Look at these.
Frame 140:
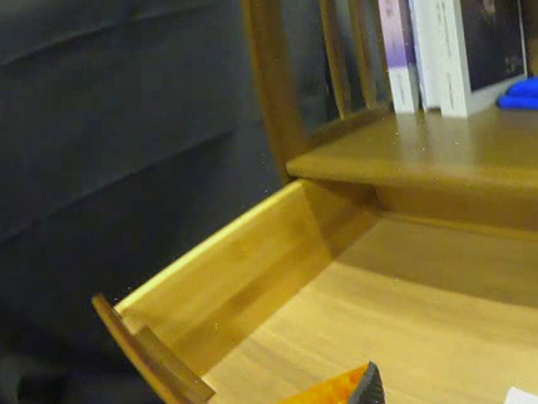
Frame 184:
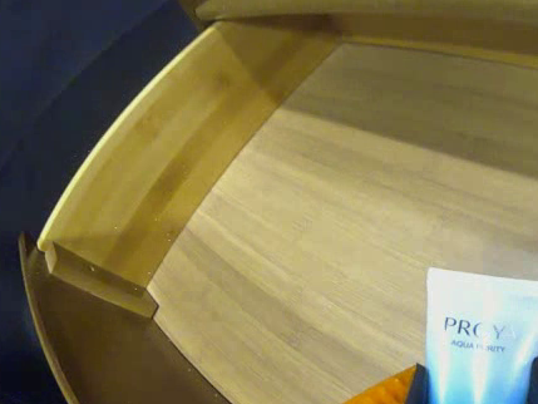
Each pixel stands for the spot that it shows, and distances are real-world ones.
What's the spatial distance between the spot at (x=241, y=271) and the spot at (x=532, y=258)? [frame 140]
~257 millimeters
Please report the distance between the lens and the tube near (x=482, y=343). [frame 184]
About 117 millimeters from the camera.
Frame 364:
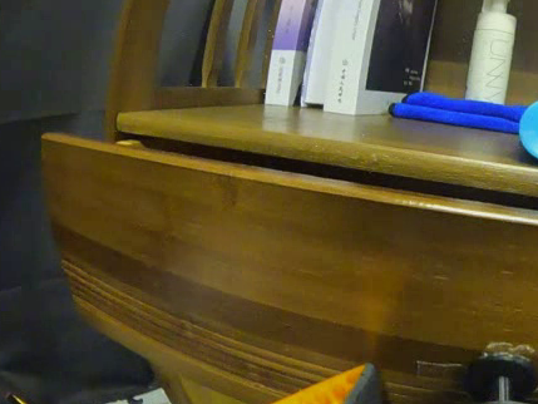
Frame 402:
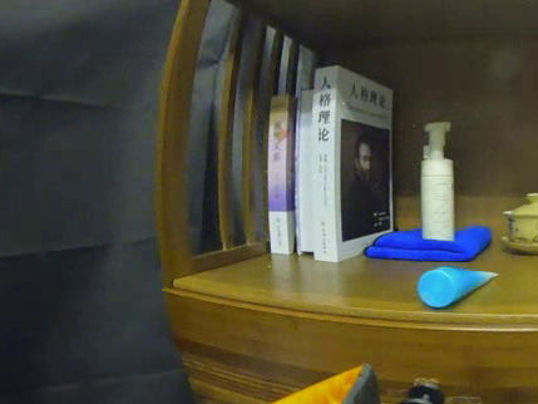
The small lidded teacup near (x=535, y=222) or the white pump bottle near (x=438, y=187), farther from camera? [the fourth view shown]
Farther: the white pump bottle
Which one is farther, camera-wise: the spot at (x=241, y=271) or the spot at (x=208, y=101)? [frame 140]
The farther one is the spot at (x=208, y=101).
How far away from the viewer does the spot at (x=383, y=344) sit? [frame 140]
The spot at (x=383, y=344) sits about 285 millimeters away.
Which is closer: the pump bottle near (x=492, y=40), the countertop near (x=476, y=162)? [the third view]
The countertop is nearer.
